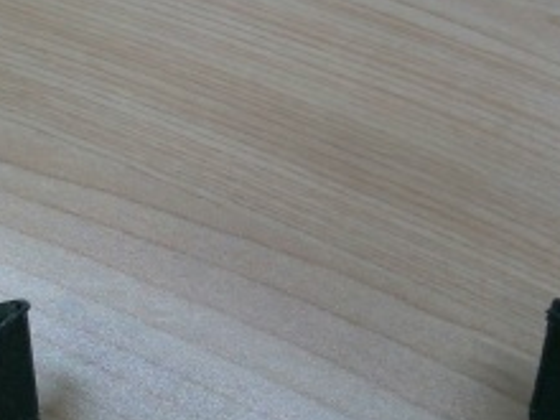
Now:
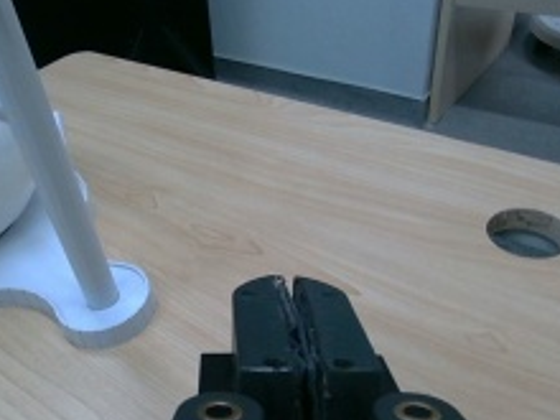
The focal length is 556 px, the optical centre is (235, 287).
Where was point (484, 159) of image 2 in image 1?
out of view
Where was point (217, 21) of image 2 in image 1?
out of view
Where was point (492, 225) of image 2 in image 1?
out of view
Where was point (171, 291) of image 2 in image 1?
out of view
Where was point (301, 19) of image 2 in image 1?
out of view
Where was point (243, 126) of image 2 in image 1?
out of view
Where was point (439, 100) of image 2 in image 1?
out of view
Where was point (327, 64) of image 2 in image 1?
out of view
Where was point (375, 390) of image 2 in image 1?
on the gripper
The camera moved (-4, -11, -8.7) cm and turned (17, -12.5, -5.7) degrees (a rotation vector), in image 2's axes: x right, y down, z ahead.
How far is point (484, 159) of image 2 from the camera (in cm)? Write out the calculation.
Same point in image 1: out of view, so can't triangulate
Depth by eye ≈ 41.0 cm
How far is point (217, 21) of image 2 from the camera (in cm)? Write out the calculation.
Same point in image 1: out of view, so can't triangulate
Depth by eye ≈ 183.3 cm
